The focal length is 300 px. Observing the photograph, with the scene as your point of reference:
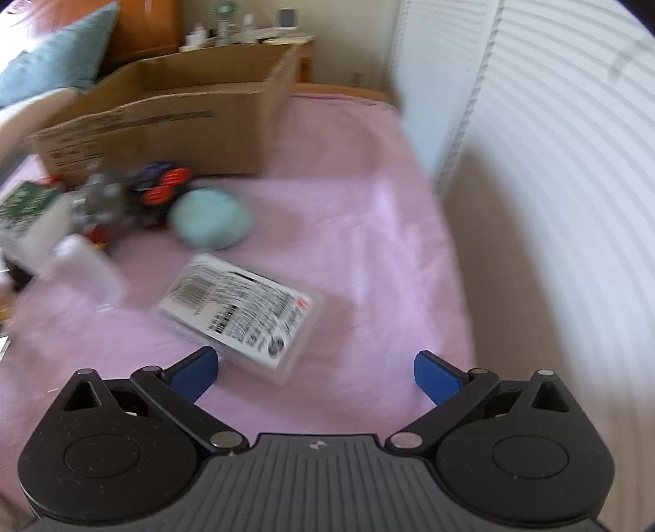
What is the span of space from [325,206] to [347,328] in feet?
0.326

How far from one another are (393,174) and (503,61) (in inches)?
13.58

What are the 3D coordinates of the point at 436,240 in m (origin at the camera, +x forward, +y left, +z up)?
(0.199, -0.083, 0.028)

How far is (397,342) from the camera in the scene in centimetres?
15.6

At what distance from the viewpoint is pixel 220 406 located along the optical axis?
13.3 centimetres

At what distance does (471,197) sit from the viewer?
0.483 meters

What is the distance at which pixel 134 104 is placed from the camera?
6.78 inches

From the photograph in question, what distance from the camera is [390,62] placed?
1013 mm

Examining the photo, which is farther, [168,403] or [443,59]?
[443,59]

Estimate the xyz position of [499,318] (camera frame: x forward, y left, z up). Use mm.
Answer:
(398, -274, -57)

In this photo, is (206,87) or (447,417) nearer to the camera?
(447,417)

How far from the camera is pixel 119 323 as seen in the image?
154 millimetres

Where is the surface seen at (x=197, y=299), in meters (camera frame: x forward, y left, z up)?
(0.163, 0.067, -0.010)

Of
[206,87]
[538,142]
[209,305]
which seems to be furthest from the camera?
[206,87]

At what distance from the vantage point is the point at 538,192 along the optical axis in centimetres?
30.3

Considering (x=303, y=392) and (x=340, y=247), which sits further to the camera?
(x=340, y=247)

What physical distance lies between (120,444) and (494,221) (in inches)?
19.83

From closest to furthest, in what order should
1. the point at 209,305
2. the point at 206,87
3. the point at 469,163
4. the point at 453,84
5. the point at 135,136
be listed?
the point at 209,305 → the point at 135,136 → the point at 206,87 → the point at 469,163 → the point at 453,84

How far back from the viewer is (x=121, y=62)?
29.79 inches

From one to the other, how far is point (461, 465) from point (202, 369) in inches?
3.96

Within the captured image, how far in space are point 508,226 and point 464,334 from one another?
31.1 cm

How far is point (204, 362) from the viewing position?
0.380ft

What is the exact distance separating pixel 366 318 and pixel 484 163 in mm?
427
